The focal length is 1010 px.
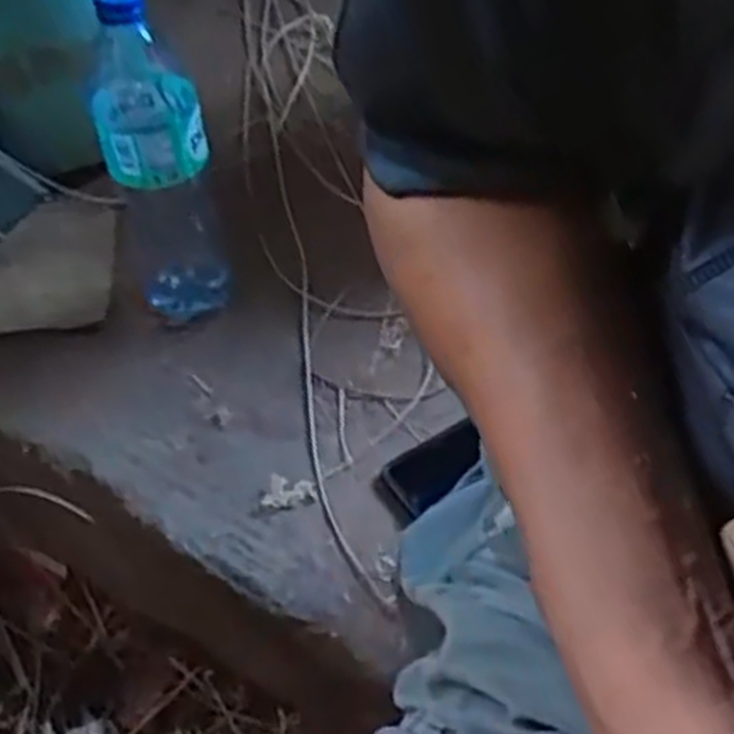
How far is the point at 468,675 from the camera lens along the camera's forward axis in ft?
1.136

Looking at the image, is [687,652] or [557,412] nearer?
[687,652]

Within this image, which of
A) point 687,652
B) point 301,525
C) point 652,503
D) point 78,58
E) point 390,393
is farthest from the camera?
point 78,58

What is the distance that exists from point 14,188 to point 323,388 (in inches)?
12.71

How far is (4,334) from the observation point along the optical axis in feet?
2.793

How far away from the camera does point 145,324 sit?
0.846 m

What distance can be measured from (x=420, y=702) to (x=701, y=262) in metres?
0.195

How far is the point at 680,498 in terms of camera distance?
281 millimetres

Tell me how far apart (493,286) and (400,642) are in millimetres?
378

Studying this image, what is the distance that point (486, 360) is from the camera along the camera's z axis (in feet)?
1.009

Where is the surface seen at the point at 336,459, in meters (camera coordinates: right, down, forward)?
(-0.023, 0.070, 0.754)

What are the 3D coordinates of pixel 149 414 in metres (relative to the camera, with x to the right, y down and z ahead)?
(-0.168, 0.037, 0.782)

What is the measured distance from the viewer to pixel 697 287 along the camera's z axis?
0.270 m

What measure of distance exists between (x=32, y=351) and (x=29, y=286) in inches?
2.75

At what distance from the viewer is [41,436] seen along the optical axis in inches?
30.98

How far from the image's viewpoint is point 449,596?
15.80 inches

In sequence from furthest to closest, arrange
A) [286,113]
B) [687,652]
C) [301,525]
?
[286,113]
[301,525]
[687,652]

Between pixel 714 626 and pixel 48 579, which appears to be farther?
pixel 48 579

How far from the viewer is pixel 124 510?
73.3 centimetres

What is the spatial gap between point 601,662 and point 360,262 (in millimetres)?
916

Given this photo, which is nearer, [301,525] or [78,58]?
[301,525]

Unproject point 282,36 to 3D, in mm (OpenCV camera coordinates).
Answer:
(-95, -371, 1150)

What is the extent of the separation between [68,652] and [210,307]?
1.036 ft
